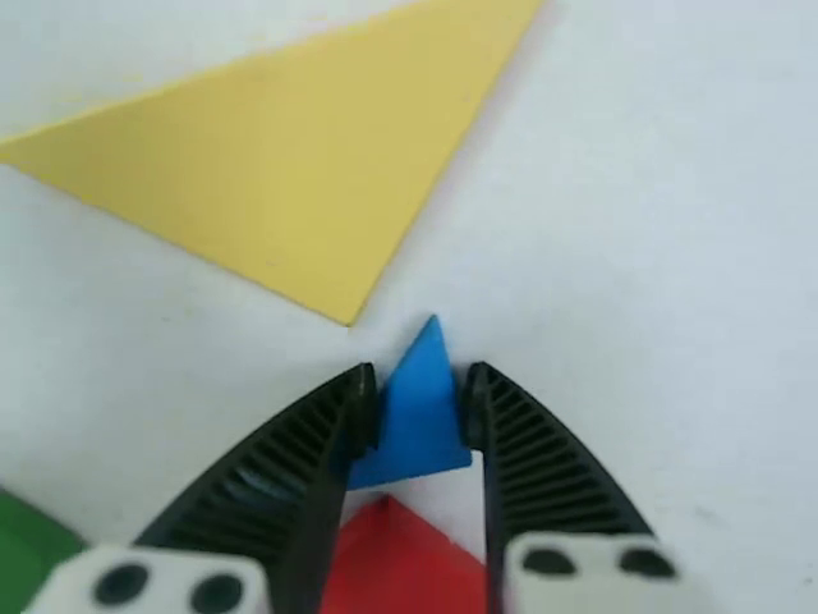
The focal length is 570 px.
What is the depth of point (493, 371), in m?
0.114
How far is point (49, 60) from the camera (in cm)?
9.7
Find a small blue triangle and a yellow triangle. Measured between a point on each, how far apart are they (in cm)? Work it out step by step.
Small blue triangle: at (422, 444), depth ~ 12.2 cm
Yellow triangle: at (288, 165), depth ~ 10.1 cm
Difference across the image ~ 5.9 cm
Depth difference = 12.2 - 10.1 = 2.1 cm
Distance = sqrt(difference across the image**2 + depth difference**2) = sqrt(5.9**2 + 2.1**2) = 6.3 cm
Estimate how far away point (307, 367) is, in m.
0.120
